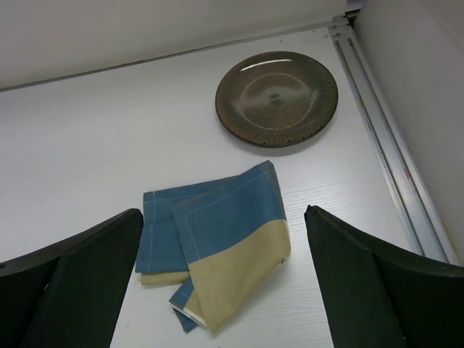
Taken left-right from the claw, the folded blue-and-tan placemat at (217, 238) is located 1.9 cm left.
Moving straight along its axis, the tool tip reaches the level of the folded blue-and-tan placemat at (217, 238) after 13.6 cm.
